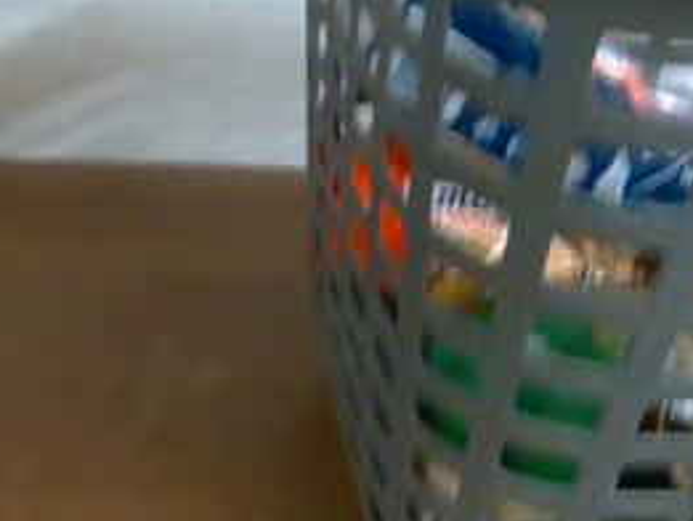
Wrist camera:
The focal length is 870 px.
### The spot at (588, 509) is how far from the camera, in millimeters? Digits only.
254

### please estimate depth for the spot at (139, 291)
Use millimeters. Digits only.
491

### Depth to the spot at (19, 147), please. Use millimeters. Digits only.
610

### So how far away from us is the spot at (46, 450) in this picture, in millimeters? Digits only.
380

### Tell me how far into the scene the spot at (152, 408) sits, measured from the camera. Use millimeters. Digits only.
413

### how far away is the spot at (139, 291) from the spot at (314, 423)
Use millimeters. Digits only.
140

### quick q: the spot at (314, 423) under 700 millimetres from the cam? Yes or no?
yes

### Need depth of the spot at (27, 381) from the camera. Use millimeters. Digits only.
415

